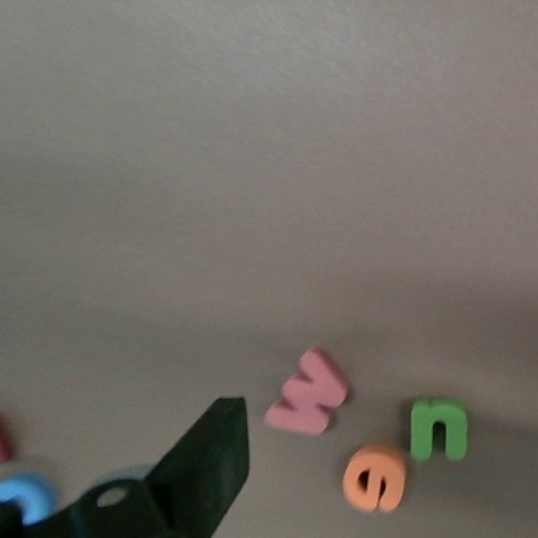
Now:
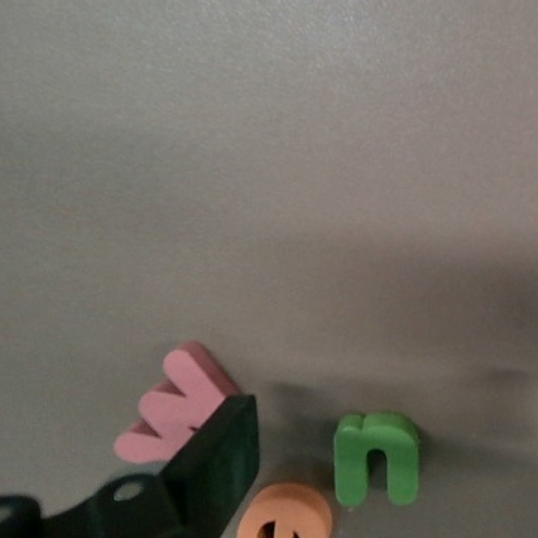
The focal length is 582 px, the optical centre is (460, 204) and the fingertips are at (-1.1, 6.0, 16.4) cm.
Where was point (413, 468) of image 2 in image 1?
[464, 435]
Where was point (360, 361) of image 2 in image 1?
[428, 361]
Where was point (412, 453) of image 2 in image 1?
[463, 424]
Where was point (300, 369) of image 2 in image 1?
[389, 365]
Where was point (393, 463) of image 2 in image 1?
[450, 432]
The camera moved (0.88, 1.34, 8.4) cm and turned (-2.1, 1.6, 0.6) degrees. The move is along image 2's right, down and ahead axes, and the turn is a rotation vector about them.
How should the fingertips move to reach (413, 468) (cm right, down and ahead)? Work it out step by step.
In image 1: (464, 435)
Lens distortion: small
Without the rotation = (464, 435) rotated by (2.1, -1.6, -0.6) degrees = (450, 411)
Shift in y = 411 - 468 = -57 px
Pixels from centre = 411 - 204 = 207 px
Depth = (focal length * move down - pixels from centre * move ahead) / shift = (582 * 1.34 - 207 * 8.4) / (-57) = (779.88 - 1738.8) / (-57) = -958.92 / (-57) = 16.8 cm
Right of the camera = (x - centre x) * depth / focal length = (413 - 460) * 16.8 / 582 = -1.4 cm
Down from the camera = (y - centre y) * depth / focal length = (468 - 204) * 16.8 / 582 = 7.6 cm
Offset = (right, down, depth) - fingertips = (-1.4, 7.6, 16.8) - (-1.1, 6.0, 16.4) = (-0.3, 1.6, 0.4) cm
Would closing now pinch that exact spot? maybe
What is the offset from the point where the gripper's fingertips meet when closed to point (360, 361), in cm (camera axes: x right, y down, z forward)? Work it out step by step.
In image 1: (428, 361)
Lens distortion: small
Without the rotation = (428, 361) rotated by (2.1, -1.6, -0.6) degrees = (414, 339)
Shift in x = 414 - 360 = 54 px
Pixels from centre = 414 - 460 = -46 px
Depth = (focal length * move right - pixels from centre * move ahead) / shift = (582 * 0.88 - (-46) * 8.4) / 54 = (512.16 - (-386.4)) / 54 = 898.56 / 54 = 16.6 cm
Right of the camera = (x - centre x) * depth / focal length = (360 - 460) * 16.6 / 582 = -2.9 cm
Down from the camera = (y - centre y) * depth / focal length = (361 - 204) * 16.6 / 582 = 4.5 cm
Offset = (right, down, depth) - fingertips = (-2.9, 4.5, 16.6) - (-1.1, 6.0, 16.4) = (-1.8, -1.5, 0.2) cm
Would closing now pinch that exact spot? maybe
